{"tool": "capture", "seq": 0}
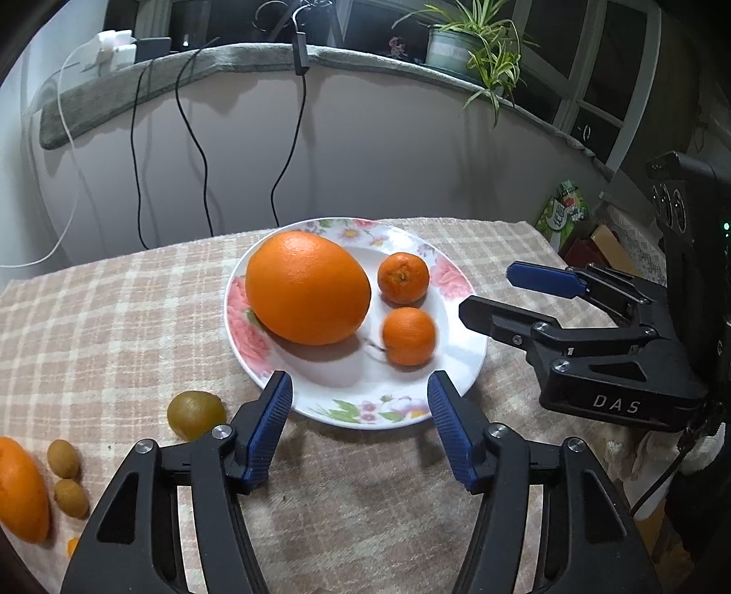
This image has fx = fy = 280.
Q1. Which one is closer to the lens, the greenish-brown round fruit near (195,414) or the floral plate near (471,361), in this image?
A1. greenish-brown round fruit

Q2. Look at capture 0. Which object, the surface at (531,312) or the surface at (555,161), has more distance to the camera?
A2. surface at (555,161)

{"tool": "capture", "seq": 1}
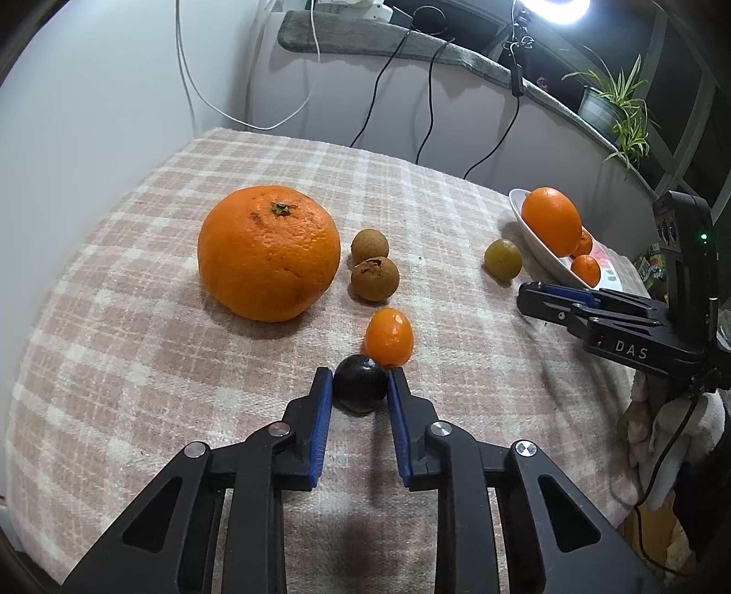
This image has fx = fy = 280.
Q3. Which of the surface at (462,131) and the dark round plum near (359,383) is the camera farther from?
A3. surface at (462,131)

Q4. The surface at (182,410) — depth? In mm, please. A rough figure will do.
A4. 98

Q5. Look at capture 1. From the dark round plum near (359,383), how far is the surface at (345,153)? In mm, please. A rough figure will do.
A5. 275

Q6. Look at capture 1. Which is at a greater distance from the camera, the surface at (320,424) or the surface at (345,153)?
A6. surface at (345,153)

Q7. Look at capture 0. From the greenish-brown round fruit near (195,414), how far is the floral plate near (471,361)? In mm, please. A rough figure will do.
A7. 162

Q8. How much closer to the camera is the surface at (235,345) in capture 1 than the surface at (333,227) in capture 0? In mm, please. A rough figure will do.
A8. 109

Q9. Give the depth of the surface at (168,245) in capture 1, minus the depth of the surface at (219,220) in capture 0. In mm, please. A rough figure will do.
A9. -258

